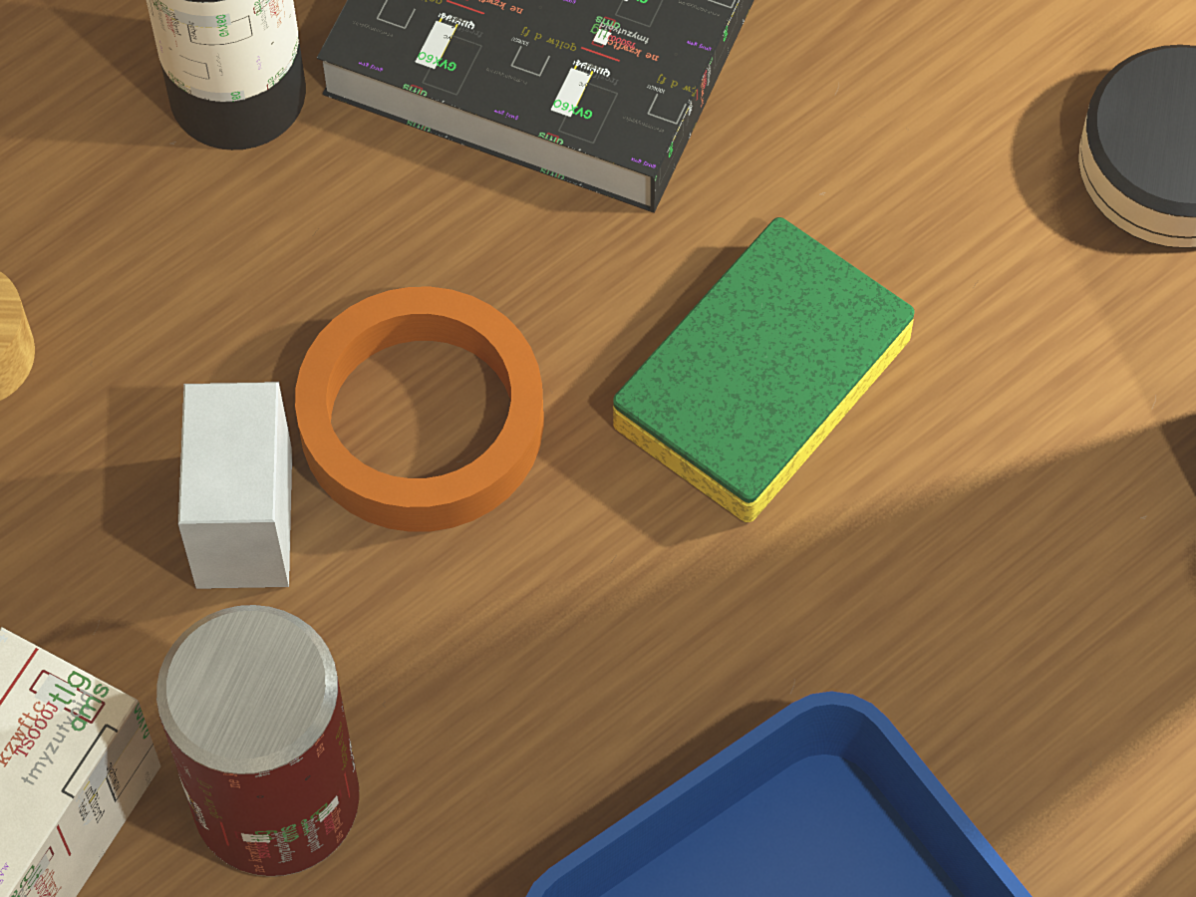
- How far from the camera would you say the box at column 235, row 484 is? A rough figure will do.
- It's roughly 4ft from the lens.
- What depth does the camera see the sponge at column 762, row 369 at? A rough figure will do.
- I'd say 5ft.
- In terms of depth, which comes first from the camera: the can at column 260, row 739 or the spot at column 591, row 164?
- The can at column 260, row 739 sits closer.
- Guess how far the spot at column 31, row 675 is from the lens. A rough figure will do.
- Roughly 4ft from the viewpoint.
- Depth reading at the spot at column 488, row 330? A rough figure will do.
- Approximately 5ft.
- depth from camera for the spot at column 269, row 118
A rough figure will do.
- It's 5ft away.
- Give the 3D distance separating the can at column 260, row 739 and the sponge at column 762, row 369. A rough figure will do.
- They're about 1ft apart.
